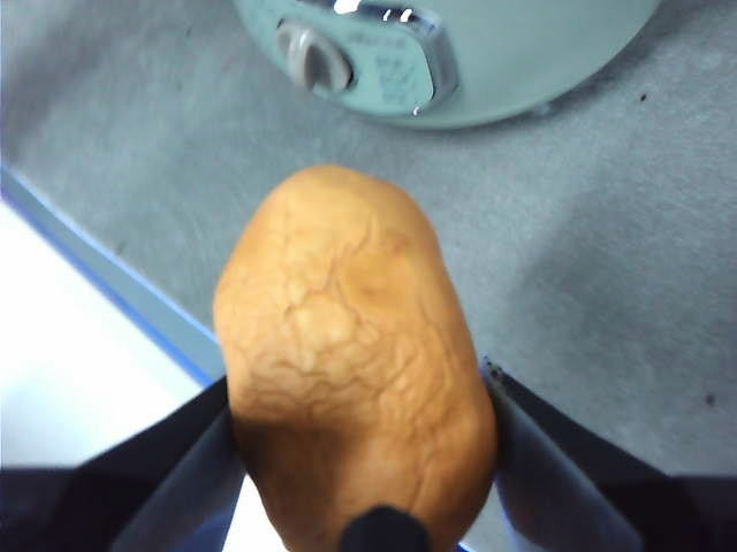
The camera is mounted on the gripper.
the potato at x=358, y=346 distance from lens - 8.9 cm
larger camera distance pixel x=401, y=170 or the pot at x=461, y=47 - pixel x=401, y=170
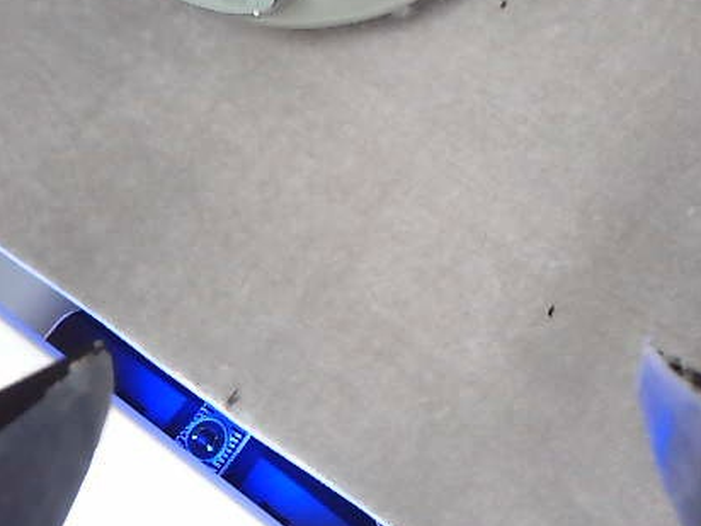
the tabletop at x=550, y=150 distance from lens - 39.3 cm
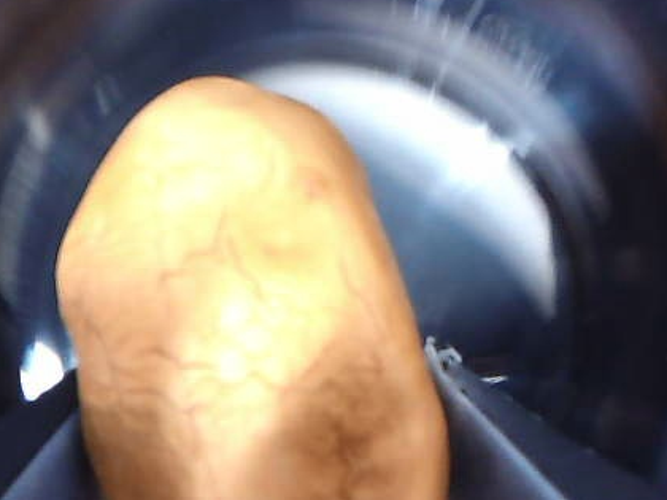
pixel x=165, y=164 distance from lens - 9.6 cm
